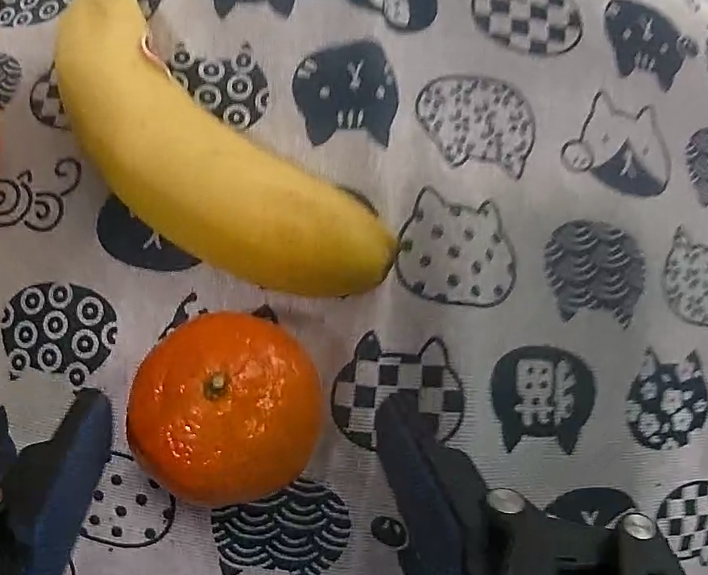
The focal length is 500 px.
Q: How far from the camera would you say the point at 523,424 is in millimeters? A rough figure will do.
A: Around 141 mm
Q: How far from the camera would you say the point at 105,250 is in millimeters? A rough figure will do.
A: Around 141 mm
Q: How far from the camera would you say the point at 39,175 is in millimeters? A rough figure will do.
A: Around 142 mm
